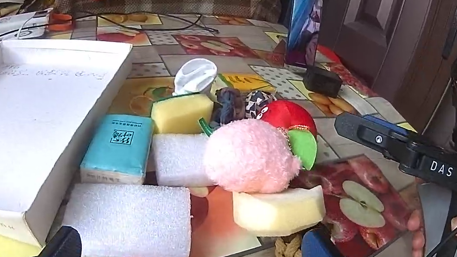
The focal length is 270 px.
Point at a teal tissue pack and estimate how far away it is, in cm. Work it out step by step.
Location: (117, 150)
Opposite edges: (88, 146), (148, 153)
Size in the image = √((148 − 88)² + (153 − 146)²) = 60 px
Actual size ≈ 4.9 cm
Distance from the camera = focal length × actual size ÷ size in the image = 270 × 4.9 ÷ 60 = 22.1 cm
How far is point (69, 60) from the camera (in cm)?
35.6
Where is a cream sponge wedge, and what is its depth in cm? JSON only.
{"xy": [277, 211], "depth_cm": 15.9}
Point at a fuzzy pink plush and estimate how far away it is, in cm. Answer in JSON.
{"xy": [249, 157], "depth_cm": 18.2}
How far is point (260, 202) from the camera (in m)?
0.169
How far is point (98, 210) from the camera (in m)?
0.174
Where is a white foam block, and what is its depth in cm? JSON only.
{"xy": [130, 224], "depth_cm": 17.0}
